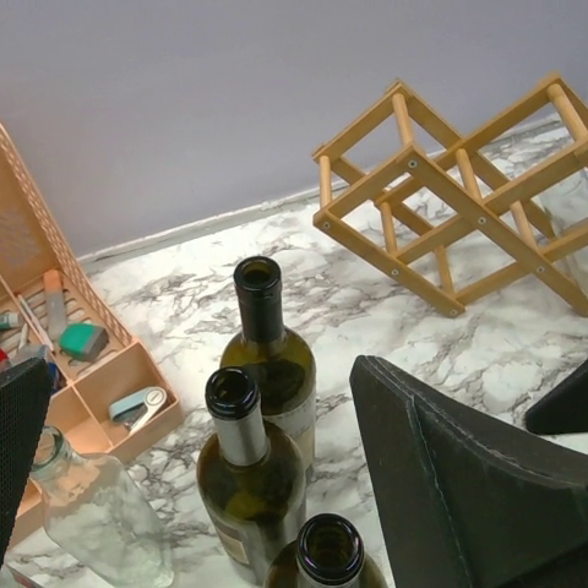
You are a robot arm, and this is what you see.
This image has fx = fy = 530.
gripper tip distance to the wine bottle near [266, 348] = 22.2 centimeters
